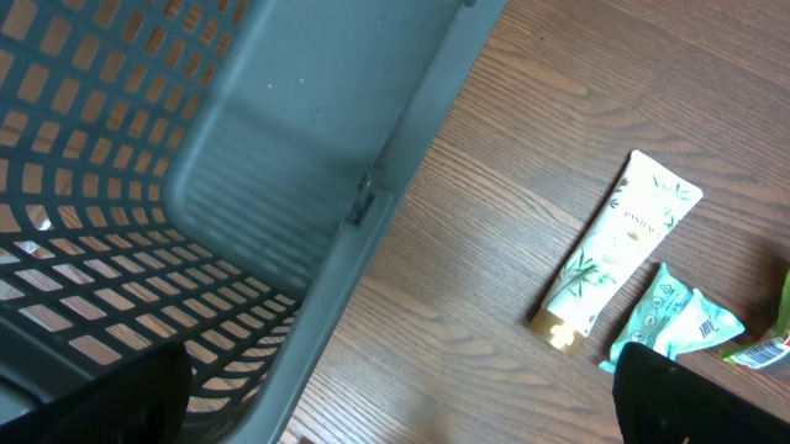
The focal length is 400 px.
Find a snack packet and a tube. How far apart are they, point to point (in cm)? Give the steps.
Snack packet: pixel (758, 355), depth ≈ 36.8 cm
Tube: pixel (654, 197), depth ≈ 39.1 cm
Offset in the image plane ≈ 16.9 cm
Depth offset = 39.1 - 36.8 = 2.3 cm
Distance = sqrt(offset in the image plane^2 + depth offset^2) = sqrt(16.9^2 + 2.3^2) = 17.1 cm
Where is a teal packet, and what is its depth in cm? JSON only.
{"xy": [679, 322], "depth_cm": 36.6}
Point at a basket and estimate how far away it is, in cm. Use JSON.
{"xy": [220, 122], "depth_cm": 46.4}
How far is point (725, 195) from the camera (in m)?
0.399
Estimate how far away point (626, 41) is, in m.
0.416
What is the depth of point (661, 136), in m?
0.408
